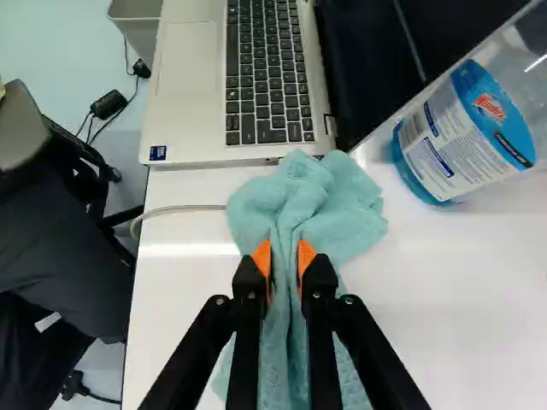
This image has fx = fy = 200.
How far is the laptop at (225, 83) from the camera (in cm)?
25.1
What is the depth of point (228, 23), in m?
0.28
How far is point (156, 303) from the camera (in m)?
0.20
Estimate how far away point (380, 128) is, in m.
0.19
